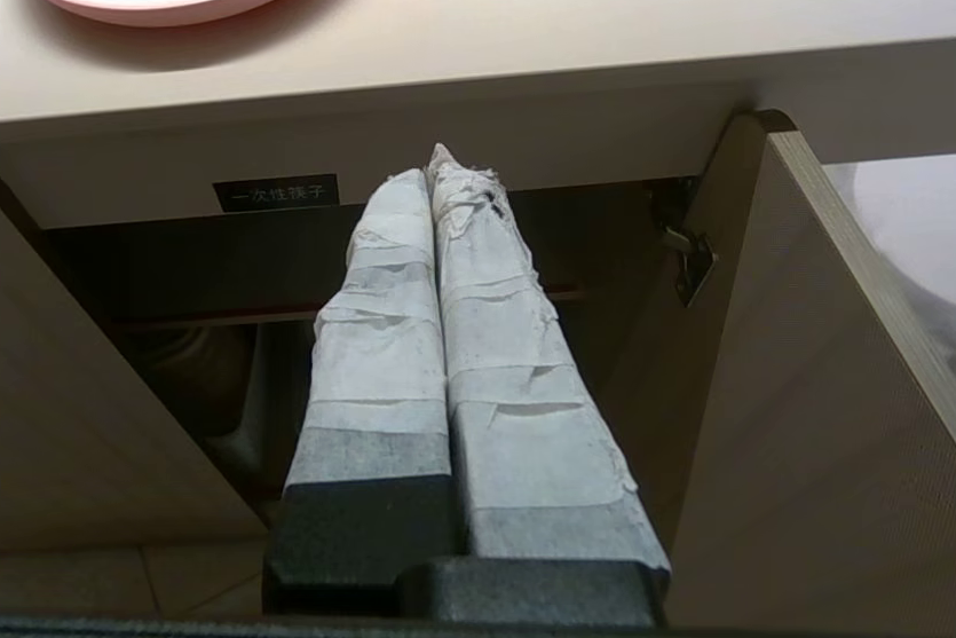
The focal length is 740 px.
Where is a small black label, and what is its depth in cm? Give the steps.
Location: (278, 193)
Edge pixels: (217, 198), (337, 189)
Size in the image = √((337 − 217)² + (198 − 189)²) = 120 px
Physical size ≈ 6.6 cm
Depth = focal length × physical size / size in the image = 740 × 6.6 / 120 = 40.7 cm
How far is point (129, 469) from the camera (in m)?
0.784
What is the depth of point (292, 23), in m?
0.354
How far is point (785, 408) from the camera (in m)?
0.378
